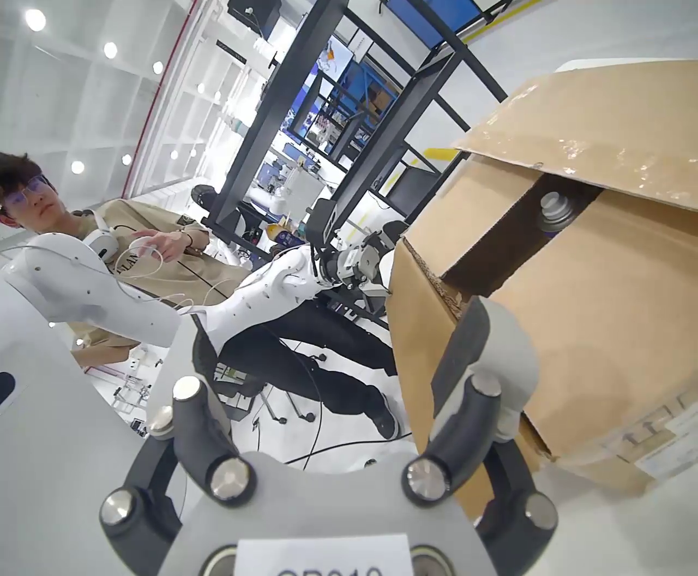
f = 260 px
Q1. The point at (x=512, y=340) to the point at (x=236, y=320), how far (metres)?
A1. roughly 0.592 metres

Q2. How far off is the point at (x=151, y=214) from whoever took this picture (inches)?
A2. roughly 35.2 inches

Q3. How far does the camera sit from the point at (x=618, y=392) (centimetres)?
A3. roughly 11.9 centimetres

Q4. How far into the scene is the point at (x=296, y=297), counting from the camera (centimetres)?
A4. roughly 56.8 centimetres

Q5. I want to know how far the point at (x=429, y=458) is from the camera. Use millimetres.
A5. roughly 63 millimetres

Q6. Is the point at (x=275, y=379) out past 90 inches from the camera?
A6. no

